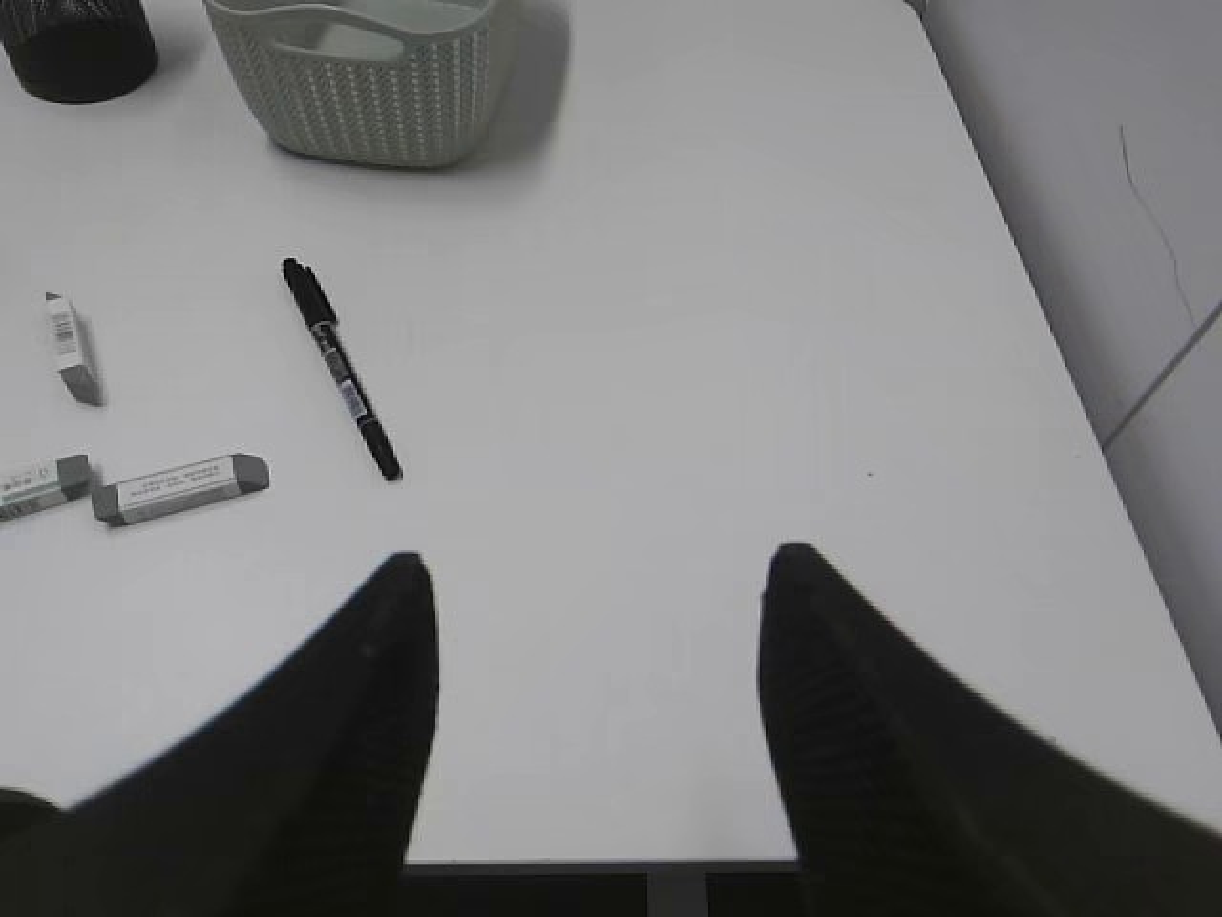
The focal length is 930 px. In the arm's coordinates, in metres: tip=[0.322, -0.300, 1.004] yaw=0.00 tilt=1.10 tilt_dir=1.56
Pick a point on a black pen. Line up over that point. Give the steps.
Black pen: pixel (312, 300)
Going straight down, the gripper lands: below the image
Error right in the image ≈ -0.125 m
Error up in the image ≈ 0.269 m
Image right, in the arm's axes = (cos(yaw), sin(yaw)) = (cos(0.00), sin(0.00)) = (1.000, 0.000)
Image up, in the arm's axes = (-sin(yaw), cos(yaw)) = (0.000, 1.000)
Move = error right × image right + error up × image up = -0.125 × (1.000, 0.000) + 0.269 × (0.000, 1.000) = (-0.125, 0.269) m
New position = tip + move = (0.322, -0.300) + (-0.125, 0.269) = (0.197, -0.031) m
Distance to move = √((-0.125)² + 0.269²) = 0.297 m
Lined up to begin with (within 0.02 m)? 0.297 ≥ 0.02, so no
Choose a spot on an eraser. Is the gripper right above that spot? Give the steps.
Eraser: pixel (146, 497)
Going straight down, the gripper lands: below the image
Error right in the image ≈ -0.169 m
Error up in the image ≈ 0.157 m
Image right, in the arm's axes = (cos(yaw), sin(yaw)) = (cos(0.00), sin(0.00)) = (1.000, 0.000)
Image up, in the arm's axes = (-sin(yaw), cos(yaw)) = (0.000, 1.000)
Move = error right × image right + error up × image up = -0.169 × (1.000, 0.000) + 0.157 × (0.000, 1.000) = (-0.169, 0.157) m
New position = tip + move = (0.322, -0.300) + (-0.169, 0.157) = (0.153, -0.143) m
Distance to move = √((-0.169)² + 0.157²) = 0.231 m
Lined up (within 0.02 m)? 0.231 ≥ 0.02, so no
